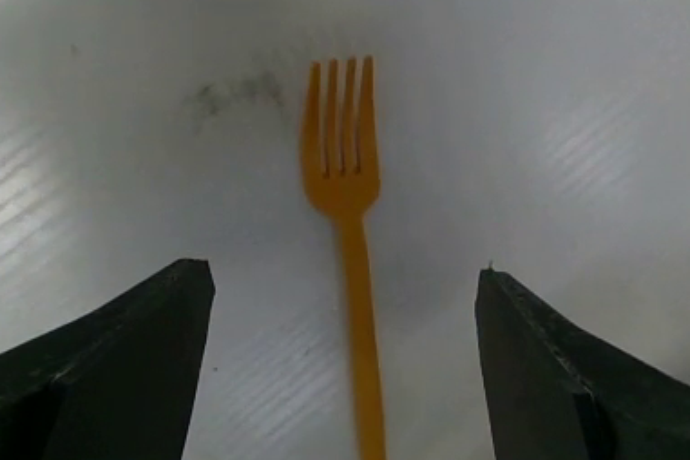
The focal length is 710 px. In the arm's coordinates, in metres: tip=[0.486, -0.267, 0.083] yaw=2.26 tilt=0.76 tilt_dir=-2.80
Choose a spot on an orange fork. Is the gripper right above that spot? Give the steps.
Orange fork: pixel (337, 143)
Going straight down, the gripper lands at: (282, 222)
Gap right in the image ≈ 0.016 m
Gap up in the image ≈ 0.023 m
Image right, in the arm's axes = (cos(yaw), sin(yaw)) = (cos(2.26), sin(2.26)) = (-0.636, 0.772)
Image up, in the arm's axes = (-sin(yaw), cos(yaw)) = (-0.772, -0.636)
Move = gap right × image right + gap up × image up = 0.016 × (-0.636, 0.772) + 0.023 × (-0.772, -0.636) = (-0.028, -0.002) m
New position = tip + move = (0.486, -0.267) + (-0.028, -0.002) = (0.458, -0.269) m
Length of the move = √((-0.028)² + (-0.002)²) = 0.028 m
Lined up (within 0.02 m)? 0.028 ≥ 0.02, so no
